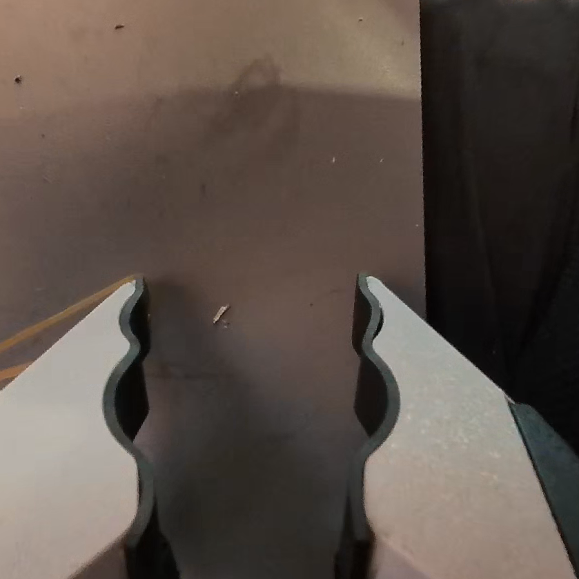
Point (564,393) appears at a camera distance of 162 mm.
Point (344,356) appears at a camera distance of 157 mm.
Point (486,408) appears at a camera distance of 92 mm.
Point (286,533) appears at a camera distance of 138 mm.
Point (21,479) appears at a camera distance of 73 mm.
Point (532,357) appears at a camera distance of 167 mm.
